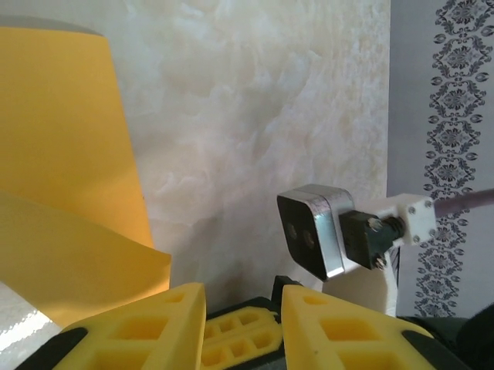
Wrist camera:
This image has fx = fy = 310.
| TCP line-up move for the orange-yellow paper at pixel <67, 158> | 59 mm left / 36 mm up |
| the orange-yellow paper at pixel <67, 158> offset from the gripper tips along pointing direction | 25 mm |
